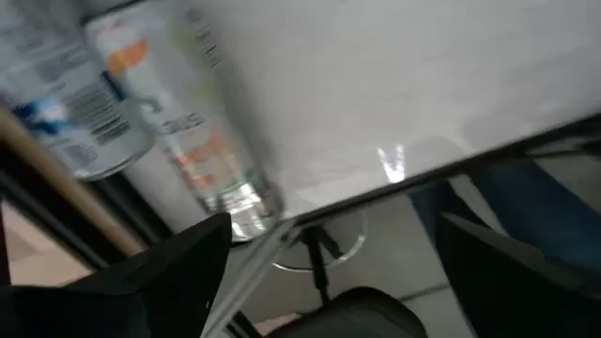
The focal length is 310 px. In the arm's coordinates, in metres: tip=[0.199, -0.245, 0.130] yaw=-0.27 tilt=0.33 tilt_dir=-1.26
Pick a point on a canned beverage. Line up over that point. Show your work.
Canned beverage: pixel (59, 95)
Going straight down, the gripper lands at: (282, 88)
Offset right in the picture ≈ -0.117 m
Offset up in the picture ≈ 0.025 m, ignoring height (the point only appears below the landing spot because of the viewpoint)
Picture right, in the arm's axes = (cos(yaw), sin(yaw)) = (cos(-0.27), sin(-0.27)) = (0.964, -0.267)
Picture up, in the arm's axes = (-sin(yaw), cos(yaw)) = (0.267, 0.964)
Move = offset right × picture right + offset up × picture up = -0.117 × (0.964, -0.267) + 0.025 × (0.267, 0.964) = (-0.106, 0.055) m
New position = tip + move = (0.199, -0.245) + (-0.106, 0.055) = (0.093, -0.190) m
Distance to move = √((-0.106)² + 0.055²) = 0.119 m
Already lined up (within 0.02 m)? 0.119 ≥ 0.02, so no
